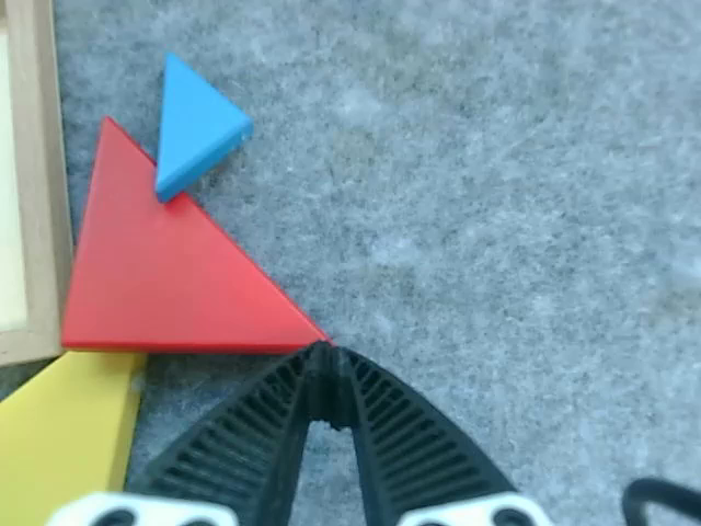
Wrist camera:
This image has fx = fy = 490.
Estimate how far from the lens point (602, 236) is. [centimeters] 13.1
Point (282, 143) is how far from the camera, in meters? 0.143
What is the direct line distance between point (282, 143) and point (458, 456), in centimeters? 9.7
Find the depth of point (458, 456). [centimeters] 8.9
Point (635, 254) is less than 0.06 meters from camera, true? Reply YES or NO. NO.
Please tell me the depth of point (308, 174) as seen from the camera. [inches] 5.5
